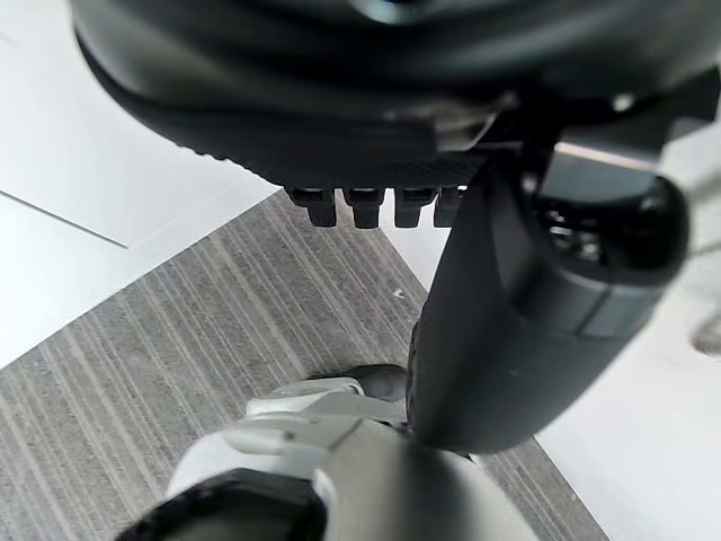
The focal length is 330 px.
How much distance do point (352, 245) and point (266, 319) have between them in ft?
0.75

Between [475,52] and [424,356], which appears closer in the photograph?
[475,52]

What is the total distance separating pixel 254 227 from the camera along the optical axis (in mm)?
704

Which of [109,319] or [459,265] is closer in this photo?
[459,265]

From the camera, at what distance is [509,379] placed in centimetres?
6.6

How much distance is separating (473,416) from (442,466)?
0.03m

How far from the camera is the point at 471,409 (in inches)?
3.11

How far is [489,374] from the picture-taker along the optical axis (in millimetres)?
68

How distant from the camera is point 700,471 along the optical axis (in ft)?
0.83

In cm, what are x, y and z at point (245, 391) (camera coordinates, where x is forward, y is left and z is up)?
(65.6, 25.6, -20.4)

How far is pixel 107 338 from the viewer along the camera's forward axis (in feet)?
2.21

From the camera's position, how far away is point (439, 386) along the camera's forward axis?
0.271ft

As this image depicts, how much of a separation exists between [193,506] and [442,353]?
0.07m

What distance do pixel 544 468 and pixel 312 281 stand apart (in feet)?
1.78

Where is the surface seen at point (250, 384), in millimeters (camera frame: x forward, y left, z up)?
(658, 246, -191)

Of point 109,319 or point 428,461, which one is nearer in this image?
point 428,461

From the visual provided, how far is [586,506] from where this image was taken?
0.56m

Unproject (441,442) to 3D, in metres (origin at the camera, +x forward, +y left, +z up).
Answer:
(0.098, -0.019, -0.045)

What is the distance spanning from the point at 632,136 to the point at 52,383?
941 mm

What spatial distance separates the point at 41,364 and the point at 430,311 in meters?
0.91

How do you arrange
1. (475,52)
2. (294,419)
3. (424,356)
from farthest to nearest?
(294,419), (424,356), (475,52)

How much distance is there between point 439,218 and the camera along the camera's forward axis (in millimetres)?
123

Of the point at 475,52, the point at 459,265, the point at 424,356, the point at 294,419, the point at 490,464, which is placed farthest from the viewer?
the point at 490,464
